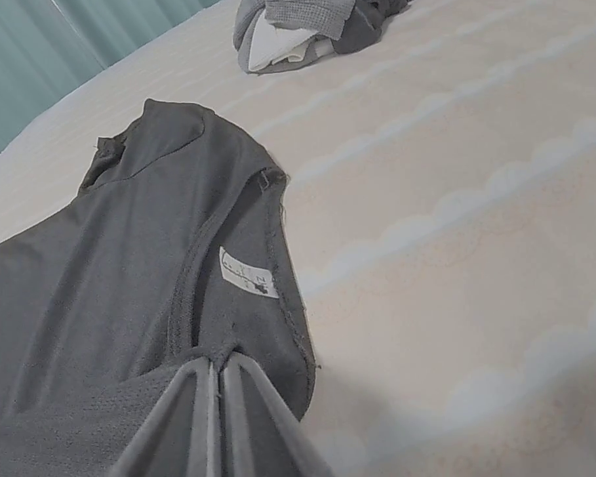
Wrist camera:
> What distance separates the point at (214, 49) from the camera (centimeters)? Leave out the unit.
51.8
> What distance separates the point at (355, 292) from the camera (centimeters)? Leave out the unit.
15.4
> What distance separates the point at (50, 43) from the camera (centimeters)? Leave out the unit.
121.3
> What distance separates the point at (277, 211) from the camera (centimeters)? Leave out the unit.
20.0
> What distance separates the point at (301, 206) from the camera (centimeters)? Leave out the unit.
20.0
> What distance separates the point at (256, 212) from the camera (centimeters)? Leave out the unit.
20.1
